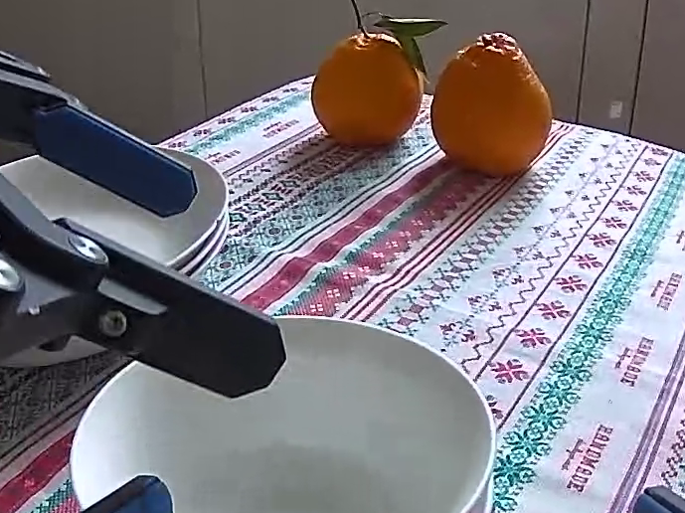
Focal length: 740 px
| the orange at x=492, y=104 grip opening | 7.9 cm |
